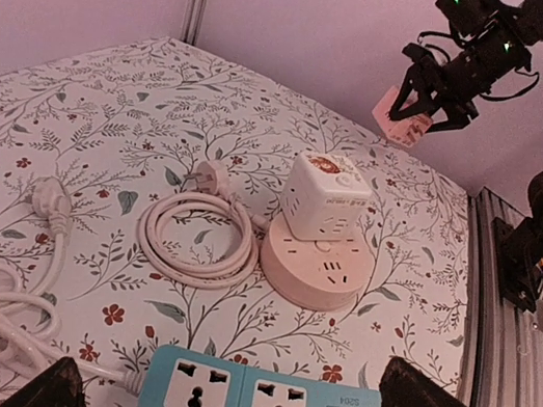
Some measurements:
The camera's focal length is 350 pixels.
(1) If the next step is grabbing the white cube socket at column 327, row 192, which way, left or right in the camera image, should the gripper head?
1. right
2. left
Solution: 1. right
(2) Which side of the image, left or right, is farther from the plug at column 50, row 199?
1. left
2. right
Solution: 2. right
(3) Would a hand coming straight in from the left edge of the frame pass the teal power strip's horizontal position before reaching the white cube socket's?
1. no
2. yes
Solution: 2. yes
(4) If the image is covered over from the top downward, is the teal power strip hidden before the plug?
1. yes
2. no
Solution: 2. no
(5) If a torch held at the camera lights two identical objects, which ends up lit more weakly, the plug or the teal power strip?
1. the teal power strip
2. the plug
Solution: 2. the plug
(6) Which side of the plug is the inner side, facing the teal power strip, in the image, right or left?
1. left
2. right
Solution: 2. right
